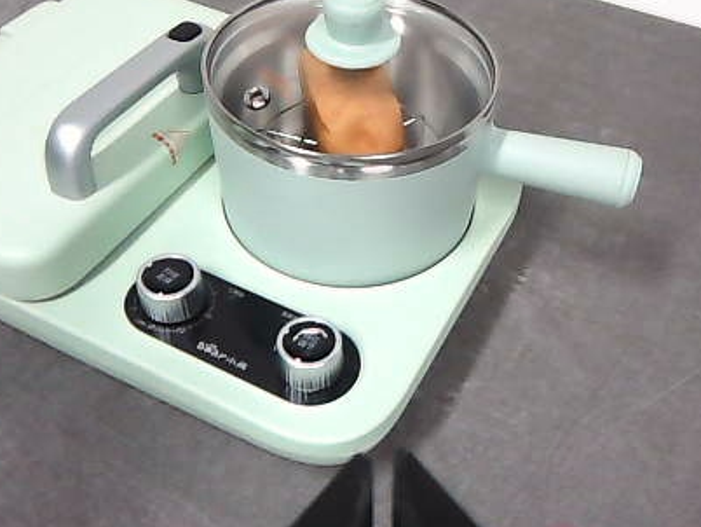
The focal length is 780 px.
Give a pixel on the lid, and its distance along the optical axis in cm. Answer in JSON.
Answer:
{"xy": [351, 49], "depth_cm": 40.0}

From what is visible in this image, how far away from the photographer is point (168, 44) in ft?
1.514

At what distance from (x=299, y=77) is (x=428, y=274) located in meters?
0.135

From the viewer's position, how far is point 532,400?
45.0cm

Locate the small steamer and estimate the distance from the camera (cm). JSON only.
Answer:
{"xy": [349, 208], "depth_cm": 38.9}

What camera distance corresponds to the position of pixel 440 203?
40.9 centimetres

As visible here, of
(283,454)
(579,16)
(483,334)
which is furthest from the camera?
(579,16)

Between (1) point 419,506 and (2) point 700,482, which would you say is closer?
(1) point 419,506

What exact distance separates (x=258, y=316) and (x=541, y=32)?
43.7 cm

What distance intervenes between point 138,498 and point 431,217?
21.1cm

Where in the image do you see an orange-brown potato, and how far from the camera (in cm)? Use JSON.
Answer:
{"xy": [351, 119], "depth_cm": 41.8}

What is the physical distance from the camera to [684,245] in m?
0.536

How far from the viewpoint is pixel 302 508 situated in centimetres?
40.4

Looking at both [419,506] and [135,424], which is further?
[135,424]

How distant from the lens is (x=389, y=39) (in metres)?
0.406

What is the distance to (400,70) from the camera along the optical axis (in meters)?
0.459

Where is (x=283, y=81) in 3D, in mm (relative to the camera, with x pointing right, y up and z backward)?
(-38, 104, -455)

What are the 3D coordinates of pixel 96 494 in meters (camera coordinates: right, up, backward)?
(-0.131, -0.120, -0.409)

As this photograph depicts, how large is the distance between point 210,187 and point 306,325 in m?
0.134

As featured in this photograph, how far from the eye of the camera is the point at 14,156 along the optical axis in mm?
448
